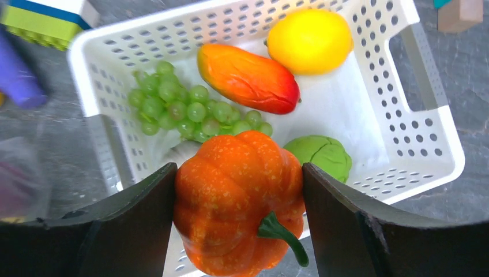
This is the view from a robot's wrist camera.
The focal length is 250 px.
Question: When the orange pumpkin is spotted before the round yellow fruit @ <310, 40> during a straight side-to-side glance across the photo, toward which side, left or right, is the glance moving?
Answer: right

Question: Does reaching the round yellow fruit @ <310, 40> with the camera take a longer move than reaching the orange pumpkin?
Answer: yes

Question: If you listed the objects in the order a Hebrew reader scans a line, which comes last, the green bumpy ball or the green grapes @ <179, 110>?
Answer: the green grapes

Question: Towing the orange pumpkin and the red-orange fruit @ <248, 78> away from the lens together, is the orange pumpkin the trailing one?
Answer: yes

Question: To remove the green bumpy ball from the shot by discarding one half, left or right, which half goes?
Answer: right

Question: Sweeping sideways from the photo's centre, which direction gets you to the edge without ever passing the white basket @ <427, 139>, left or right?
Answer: left

